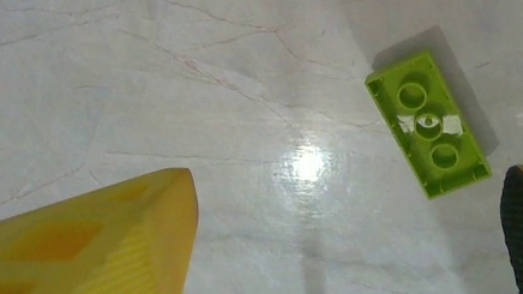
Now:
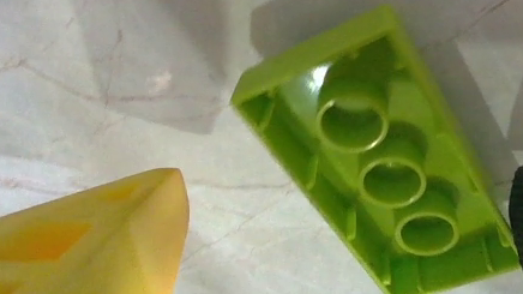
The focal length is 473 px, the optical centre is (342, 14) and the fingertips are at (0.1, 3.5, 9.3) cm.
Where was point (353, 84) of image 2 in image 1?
[413, 80]
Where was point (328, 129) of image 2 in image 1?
[402, 99]
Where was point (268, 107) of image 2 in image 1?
[378, 87]
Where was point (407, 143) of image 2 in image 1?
[434, 108]
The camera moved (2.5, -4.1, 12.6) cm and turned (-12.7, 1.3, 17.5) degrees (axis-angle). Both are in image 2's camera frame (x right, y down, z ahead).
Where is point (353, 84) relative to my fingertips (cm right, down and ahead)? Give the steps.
Same point in image 1: (413, 80)
Lens distortion: small
Corrected for the turn = (413, 80) rotated by (12.7, -1.3, -17.5) degrees = (403, -46)
Disparity in y = -46 − 84 = -130 px
Pixels from centre = -46 − 14 = -60 px
Depth = (focal length × move down − pixels from centre × move ahead) / disparity = (473 × (-4.1) − (-60) × 12.6) / (-130) = (-1939.3 − (-756)) / (-130) = -1183.3 / (-130) = 9.1 cm
Right of the camera = (x − centre x) × depth / focal length = (353 − 342) × 9.1 / 473 = 0.2 cm
Down from the camera = (y − centre y) × depth / focal length = (84 − 14) × 9.1 / 473 = 1.3 cm
From the fingertips = (right, down, depth) − fingertips = (0.2, 1.3, 9.1) − (0.1, 3.5, 9.3) = (0.1, -2.2, -0.2) cm
Would the fingertips close on that exact spot? no
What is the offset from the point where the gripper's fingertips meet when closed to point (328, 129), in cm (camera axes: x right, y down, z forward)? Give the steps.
Same point in image 1: (402, 99)
Lens distortion: small
Corrected for the turn = (402, 99) rotated by (12.7, -1.3, -17.5) degrees = (397, -25)
Disparity in y = -25 − 129 = -154 px
Pixels from centre = -25 − 14 = -39 px
Depth = (focal length × move down − pixels from centre × move ahead) / disparity = (473 × (-4.1) − (-39) × 12.6) / (-154) = (-1939.3 − (-491.4)) / (-154) = -1447.9 / (-154) = 9.4 cm
Right of the camera = (x − centre x) × depth / focal length = (328 − 342) × 9.4 / 473 = -0.3 cm
Down from the camera = (y − centre y) × depth / focal length = (129 − 14) × 9.4 / 473 = 2.3 cm
From the fingertips = (right, down, depth) − fingertips = (-0.3, 2.3, 9.4) − (0.1, 3.5, 9.3) = (-0.4, -1.2, 0.1) cm
Would the fingertips close on that exact spot? maybe
